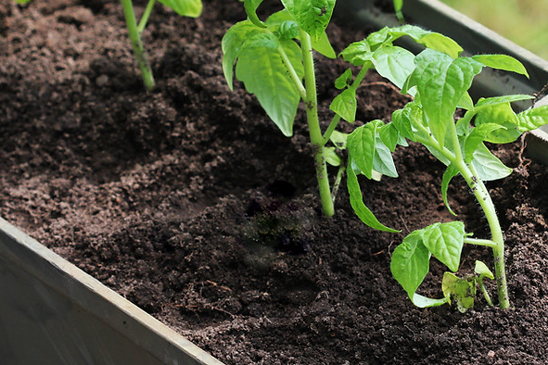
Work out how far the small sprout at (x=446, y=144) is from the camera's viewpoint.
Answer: 0.811 meters
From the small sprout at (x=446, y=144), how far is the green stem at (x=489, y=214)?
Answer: 0.052 meters
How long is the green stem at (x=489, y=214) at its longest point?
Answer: 0.122 meters
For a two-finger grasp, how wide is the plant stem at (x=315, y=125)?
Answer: 0.008 meters
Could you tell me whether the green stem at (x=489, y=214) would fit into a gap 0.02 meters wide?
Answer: yes
